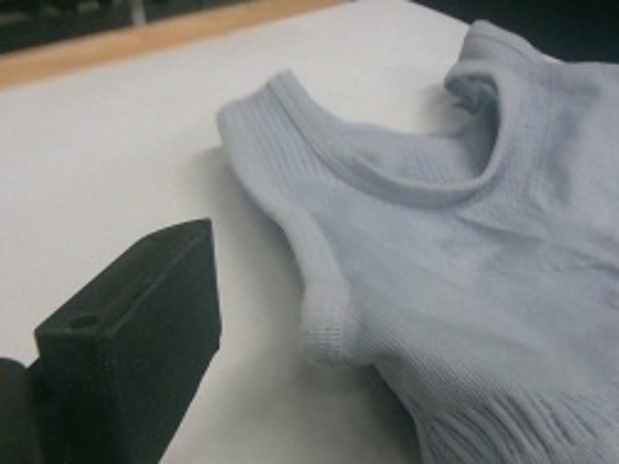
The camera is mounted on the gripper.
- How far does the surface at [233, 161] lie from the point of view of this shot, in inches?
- Approximately 10.5 inches.
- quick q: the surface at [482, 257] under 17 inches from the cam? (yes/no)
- yes
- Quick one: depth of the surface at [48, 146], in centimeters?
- Depth: 31.8 centimeters.
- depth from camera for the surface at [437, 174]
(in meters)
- Approximately 0.287 meters.
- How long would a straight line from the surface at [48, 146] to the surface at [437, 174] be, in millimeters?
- 218 millimeters or so.
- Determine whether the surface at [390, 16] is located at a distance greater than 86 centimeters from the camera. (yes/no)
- no
